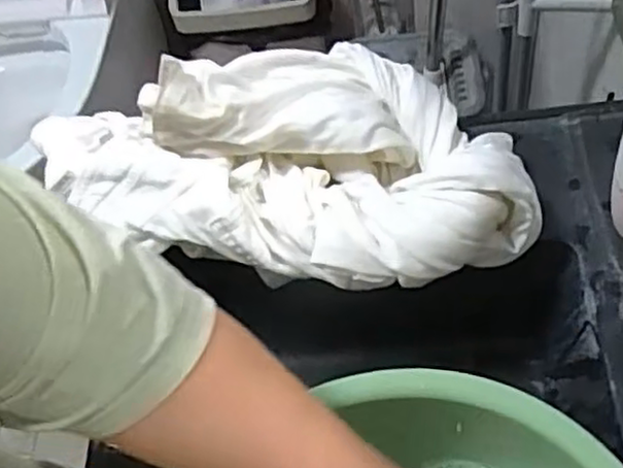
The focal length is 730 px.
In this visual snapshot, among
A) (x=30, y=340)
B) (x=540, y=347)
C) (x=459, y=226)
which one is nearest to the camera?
(x=30, y=340)

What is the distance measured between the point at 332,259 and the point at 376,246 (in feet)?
0.106

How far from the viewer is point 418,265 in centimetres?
50.5

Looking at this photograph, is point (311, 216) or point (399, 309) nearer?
point (311, 216)

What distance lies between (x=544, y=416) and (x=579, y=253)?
0.162 m

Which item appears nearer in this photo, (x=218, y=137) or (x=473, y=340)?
(x=218, y=137)

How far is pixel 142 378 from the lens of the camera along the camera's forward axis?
34.9 cm

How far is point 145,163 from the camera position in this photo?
0.550m

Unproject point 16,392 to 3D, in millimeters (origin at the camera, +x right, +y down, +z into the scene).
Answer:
(-124, 68, 335)

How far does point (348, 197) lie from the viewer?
54.4cm

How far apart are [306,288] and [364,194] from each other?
0.481 feet

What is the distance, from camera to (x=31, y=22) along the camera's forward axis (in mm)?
1535

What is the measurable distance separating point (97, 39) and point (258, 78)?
1049 millimetres

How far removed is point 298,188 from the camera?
56.7cm

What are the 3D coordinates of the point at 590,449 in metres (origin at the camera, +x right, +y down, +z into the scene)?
(0.176, 0.137, 0.440)

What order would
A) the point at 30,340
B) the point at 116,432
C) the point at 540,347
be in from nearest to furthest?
the point at 30,340
the point at 116,432
the point at 540,347

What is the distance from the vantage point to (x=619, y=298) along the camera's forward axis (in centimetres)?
52.9

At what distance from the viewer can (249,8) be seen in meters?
1.749

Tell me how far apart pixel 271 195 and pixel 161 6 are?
1.280 metres

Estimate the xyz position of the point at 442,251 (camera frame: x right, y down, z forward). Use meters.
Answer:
(0.091, 0.012, 0.500)

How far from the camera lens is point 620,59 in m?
0.821

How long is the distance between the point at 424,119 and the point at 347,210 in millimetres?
102

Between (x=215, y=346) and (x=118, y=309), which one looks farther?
(x=215, y=346)
